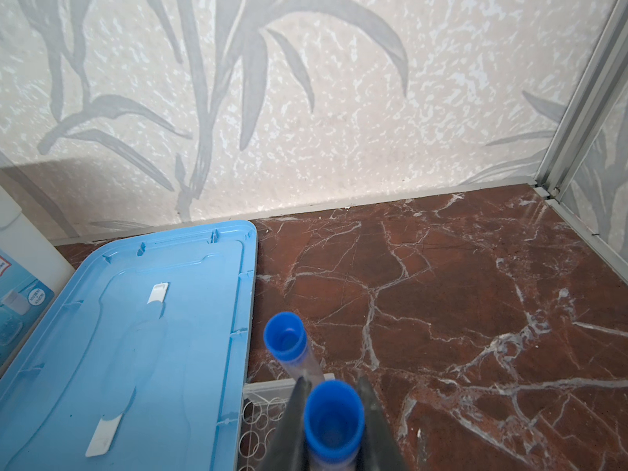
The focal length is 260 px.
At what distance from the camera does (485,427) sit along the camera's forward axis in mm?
201

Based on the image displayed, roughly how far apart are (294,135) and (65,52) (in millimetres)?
272

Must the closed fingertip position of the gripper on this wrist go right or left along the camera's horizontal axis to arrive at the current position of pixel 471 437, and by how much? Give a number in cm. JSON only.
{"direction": "right", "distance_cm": 11.9}

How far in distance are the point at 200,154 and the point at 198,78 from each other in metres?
0.10

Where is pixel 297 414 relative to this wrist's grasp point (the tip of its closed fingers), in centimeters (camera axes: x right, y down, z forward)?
(-0.9, -0.4, -2.0)

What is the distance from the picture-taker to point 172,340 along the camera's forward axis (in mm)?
292

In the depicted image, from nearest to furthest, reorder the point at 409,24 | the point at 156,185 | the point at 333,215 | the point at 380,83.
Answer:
the point at 409,24 → the point at 380,83 → the point at 333,215 → the point at 156,185

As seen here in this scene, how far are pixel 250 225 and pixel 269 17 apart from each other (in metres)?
0.23

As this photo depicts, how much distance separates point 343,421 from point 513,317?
26.2cm

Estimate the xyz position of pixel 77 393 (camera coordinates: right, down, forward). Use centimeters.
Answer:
(-22.8, 14.3, 26.9)

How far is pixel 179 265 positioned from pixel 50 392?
163 mm

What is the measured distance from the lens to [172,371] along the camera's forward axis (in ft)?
0.88

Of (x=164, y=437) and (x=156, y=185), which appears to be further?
(x=156, y=185)

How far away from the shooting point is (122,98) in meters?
0.35

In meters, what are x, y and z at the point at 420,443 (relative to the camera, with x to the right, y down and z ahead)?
(0.084, 0.152, 0.202)

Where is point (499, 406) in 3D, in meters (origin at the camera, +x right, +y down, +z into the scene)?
(0.152, 0.131, 0.208)

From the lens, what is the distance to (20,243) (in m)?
0.32

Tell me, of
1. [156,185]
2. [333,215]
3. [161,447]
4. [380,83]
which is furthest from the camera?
[156,185]

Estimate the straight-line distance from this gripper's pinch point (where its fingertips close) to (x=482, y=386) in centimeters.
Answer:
20.1

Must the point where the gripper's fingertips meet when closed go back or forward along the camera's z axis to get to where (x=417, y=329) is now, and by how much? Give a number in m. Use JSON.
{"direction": "forward", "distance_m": 0.168}

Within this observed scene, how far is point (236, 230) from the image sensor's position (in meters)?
0.40

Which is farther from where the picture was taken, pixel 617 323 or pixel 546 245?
pixel 546 245

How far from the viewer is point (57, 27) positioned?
0.31m

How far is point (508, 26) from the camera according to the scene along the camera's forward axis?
11.86 inches

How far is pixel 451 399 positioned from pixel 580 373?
0.372 feet

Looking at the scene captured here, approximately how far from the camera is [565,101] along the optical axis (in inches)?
13.77

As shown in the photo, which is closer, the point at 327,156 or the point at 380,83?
the point at 380,83
